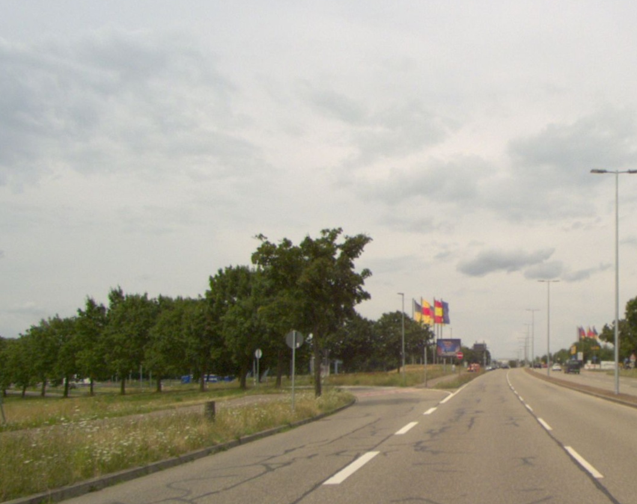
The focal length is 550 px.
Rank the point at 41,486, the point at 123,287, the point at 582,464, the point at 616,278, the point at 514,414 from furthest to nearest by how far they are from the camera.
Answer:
the point at 123,287, the point at 616,278, the point at 514,414, the point at 41,486, the point at 582,464

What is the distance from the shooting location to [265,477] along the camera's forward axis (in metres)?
9.08

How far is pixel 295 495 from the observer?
7522mm

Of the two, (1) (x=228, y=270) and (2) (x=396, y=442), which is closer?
(2) (x=396, y=442)

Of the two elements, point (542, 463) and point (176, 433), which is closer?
point (542, 463)

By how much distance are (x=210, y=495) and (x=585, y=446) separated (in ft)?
21.4

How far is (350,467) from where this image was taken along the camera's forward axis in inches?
371

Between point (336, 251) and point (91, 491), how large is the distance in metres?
18.4

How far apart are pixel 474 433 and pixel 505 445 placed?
2.92 meters

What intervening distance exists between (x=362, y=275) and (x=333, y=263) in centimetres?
145

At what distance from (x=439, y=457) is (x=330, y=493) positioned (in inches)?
118

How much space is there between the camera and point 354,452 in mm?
11121

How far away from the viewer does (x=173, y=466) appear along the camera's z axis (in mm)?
10394

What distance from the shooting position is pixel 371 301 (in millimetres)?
27841

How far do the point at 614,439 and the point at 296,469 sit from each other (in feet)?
21.0

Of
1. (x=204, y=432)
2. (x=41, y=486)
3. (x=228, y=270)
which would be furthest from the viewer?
(x=228, y=270)

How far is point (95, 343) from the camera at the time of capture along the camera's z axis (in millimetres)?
85246

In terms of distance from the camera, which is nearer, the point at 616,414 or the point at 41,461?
the point at 41,461

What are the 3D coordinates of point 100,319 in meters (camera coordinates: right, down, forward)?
(-28.22, 10.06, 86.62)

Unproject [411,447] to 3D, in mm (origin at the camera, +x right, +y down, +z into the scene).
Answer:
(1920, 4095, 11202)

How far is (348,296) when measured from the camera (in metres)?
28.0

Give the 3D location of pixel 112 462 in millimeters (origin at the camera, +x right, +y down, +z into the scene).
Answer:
(-3151, 3354, 9473)

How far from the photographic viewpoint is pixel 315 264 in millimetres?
24395
